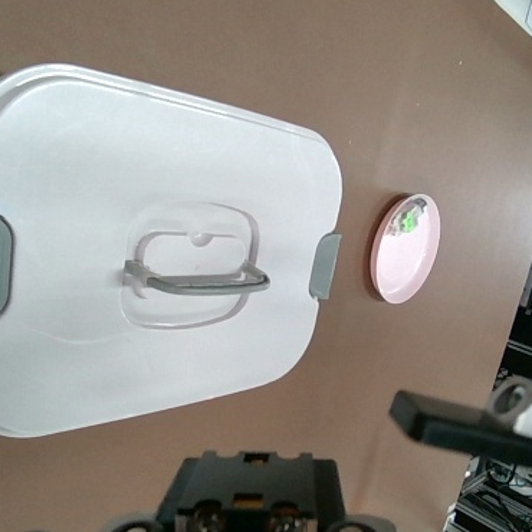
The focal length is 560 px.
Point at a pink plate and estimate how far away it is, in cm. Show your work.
Pixel: (404, 250)
Endpoints: (387, 301), (422, 195)
Size in the image = √((422 - 387)² + (301 - 195)²) = 112 px
Real size ≈ 17.9 cm
Depth = focal length × real size / size in the image = 560 × 17.9 / 112 = 89.5 cm
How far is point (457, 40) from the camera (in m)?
0.87
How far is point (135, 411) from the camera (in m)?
0.42
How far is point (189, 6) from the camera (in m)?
0.52
